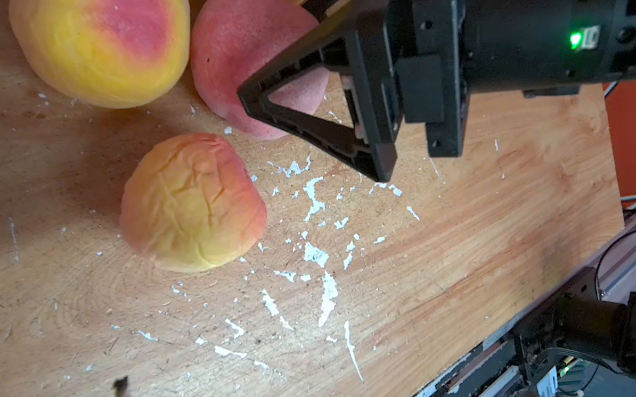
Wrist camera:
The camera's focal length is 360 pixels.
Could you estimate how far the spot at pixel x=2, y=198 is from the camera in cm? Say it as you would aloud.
Eighteen centimetres

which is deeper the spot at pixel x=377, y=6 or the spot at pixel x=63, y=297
The spot at pixel x=63, y=297

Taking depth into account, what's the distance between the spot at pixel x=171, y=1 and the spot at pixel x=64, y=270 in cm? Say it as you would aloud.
Fourteen centimetres

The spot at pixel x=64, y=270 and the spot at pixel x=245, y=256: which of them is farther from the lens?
The spot at pixel x=245, y=256

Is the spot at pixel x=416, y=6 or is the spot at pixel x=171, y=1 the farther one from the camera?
The spot at pixel x=171, y=1

